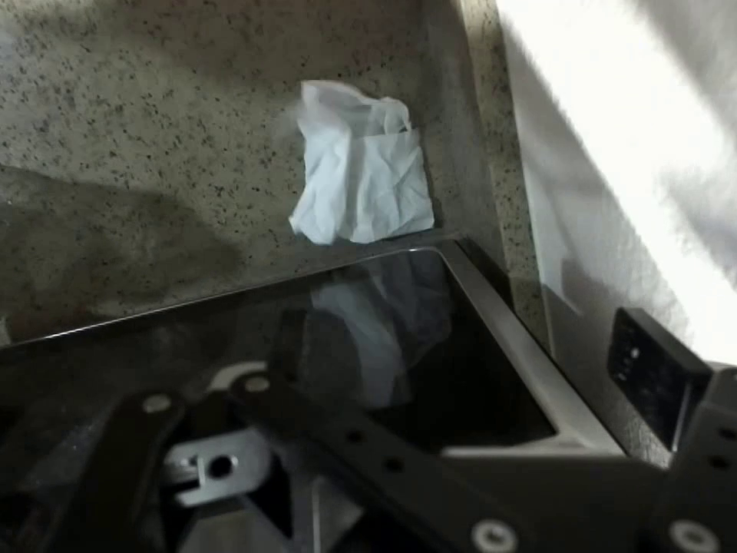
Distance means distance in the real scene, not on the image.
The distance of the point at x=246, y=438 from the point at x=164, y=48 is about 343mm.
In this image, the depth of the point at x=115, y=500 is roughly 84mm.
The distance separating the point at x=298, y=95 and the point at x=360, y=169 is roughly 68mm.
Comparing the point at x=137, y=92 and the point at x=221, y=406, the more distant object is the point at x=137, y=92.
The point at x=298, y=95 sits 392mm from the camera.
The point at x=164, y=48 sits 376mm from the camera.
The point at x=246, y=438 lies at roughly 109mm from the camera.
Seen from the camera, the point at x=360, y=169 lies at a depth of 388mm.
